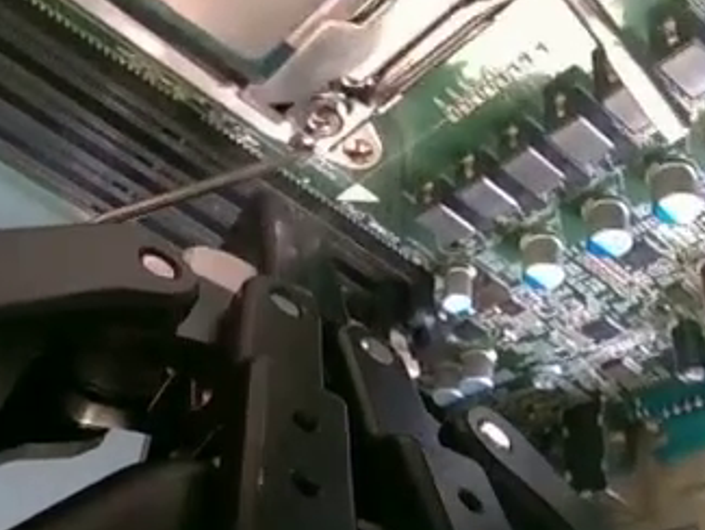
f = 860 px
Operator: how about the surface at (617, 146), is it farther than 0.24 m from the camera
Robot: No
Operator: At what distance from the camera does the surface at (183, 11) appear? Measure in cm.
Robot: ~13.6 cm
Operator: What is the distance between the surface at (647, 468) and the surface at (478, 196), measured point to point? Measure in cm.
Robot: ~9.8 cm
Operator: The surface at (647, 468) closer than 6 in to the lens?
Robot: No
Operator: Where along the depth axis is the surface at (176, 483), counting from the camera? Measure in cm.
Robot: ~8.3 cm
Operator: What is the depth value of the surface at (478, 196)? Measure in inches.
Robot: ~6.4 in
